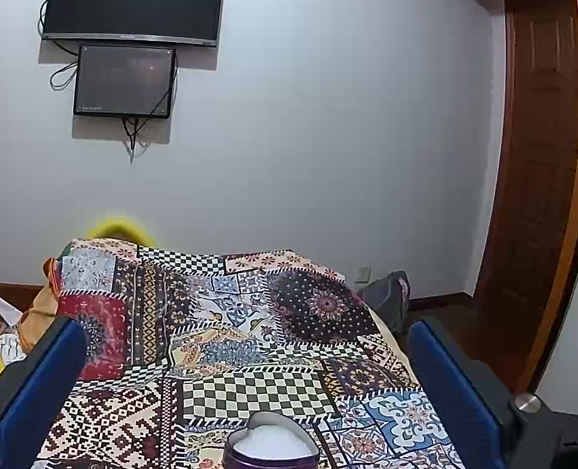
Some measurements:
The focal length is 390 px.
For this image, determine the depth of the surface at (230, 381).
509 mm
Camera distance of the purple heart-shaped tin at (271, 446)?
379 mm
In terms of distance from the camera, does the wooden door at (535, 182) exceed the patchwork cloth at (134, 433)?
Yes
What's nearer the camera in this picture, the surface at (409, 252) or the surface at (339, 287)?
The surface at (339, 287)
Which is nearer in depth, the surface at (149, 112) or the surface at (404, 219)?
The surface at (149, 112)
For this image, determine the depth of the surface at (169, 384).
485 mm
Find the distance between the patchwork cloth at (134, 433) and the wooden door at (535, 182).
2163 mm
